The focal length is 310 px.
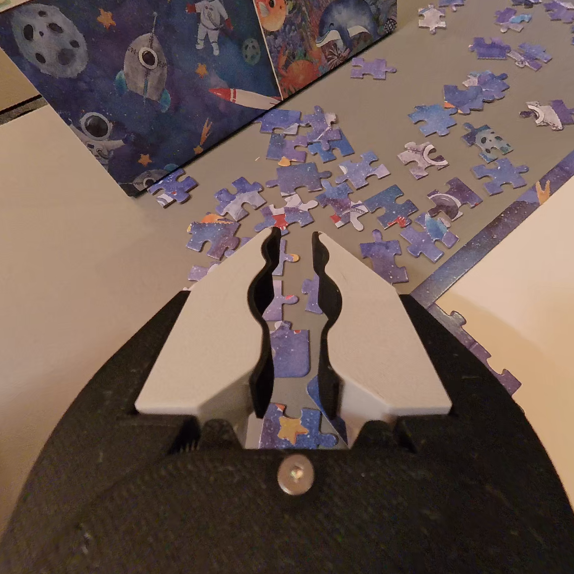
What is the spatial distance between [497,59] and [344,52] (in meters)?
0.14

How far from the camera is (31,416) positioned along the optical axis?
18.5 centimetres

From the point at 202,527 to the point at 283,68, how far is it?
0.29 metres

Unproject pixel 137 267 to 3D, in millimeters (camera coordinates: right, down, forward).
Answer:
(-100, -15, 213)

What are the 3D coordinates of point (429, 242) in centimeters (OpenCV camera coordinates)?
(9.9, -3.1, 20.5)

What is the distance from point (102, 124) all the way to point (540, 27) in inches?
16.06

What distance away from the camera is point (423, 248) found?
0.668ft

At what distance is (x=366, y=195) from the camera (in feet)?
0.73

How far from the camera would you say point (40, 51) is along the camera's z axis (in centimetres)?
15.9

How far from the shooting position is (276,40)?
0.22 meters

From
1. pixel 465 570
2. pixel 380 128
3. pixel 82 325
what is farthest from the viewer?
pixel 380 128

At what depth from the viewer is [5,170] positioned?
248mm

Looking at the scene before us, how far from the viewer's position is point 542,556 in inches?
1.70

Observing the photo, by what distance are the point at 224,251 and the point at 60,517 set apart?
171 mm

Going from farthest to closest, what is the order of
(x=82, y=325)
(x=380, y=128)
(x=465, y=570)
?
(x=380, y=128), (x=82, y=325), (x=465, y=570)

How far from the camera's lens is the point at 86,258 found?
0.713 ft

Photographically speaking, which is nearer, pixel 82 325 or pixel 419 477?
pixel 419 477

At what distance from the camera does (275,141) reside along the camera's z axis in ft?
0.80

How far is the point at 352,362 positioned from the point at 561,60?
1.238ft

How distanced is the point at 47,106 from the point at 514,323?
0.40 m

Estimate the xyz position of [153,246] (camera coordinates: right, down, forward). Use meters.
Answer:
(-0.092, -0.029, 0.217)

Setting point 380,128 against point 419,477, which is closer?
point 419,477
